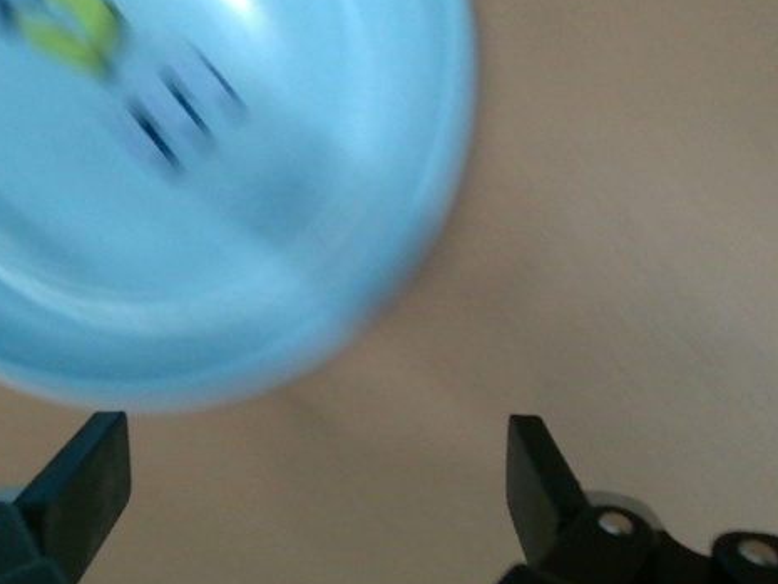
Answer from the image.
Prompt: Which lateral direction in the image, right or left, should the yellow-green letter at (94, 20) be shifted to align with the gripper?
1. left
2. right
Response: 2

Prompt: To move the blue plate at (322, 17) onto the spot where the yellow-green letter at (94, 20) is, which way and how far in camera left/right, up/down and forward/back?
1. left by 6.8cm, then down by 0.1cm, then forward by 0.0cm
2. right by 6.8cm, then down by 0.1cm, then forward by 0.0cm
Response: 1

